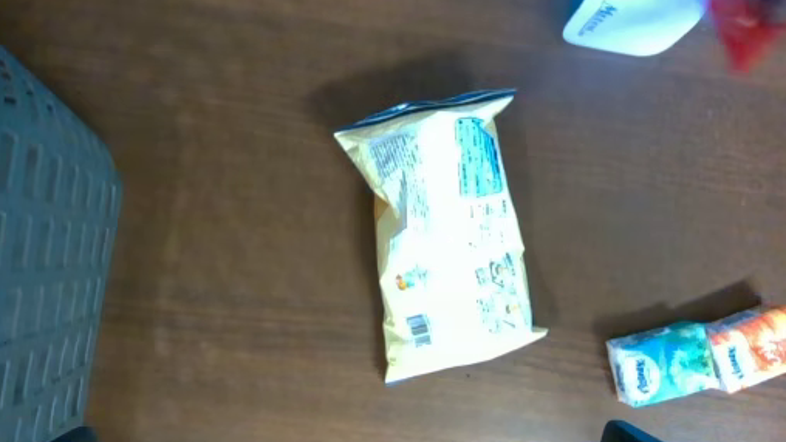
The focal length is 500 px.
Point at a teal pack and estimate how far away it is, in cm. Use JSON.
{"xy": [659, 357], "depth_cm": 39.7}
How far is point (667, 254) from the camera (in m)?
0.43
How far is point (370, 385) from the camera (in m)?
0.42
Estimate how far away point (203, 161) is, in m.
0.41
